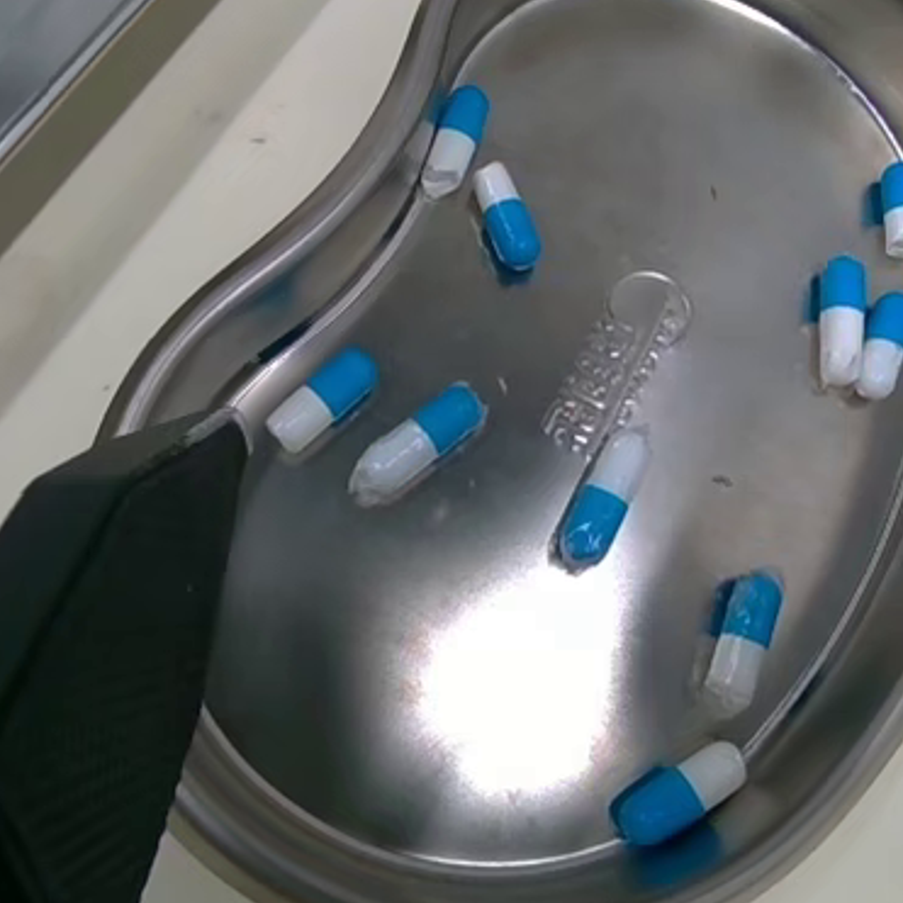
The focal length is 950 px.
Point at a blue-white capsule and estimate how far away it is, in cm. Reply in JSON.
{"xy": [400, 456], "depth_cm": 14.7}
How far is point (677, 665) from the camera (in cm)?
14.6
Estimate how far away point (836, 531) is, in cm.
15.5
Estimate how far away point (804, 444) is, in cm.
16.2
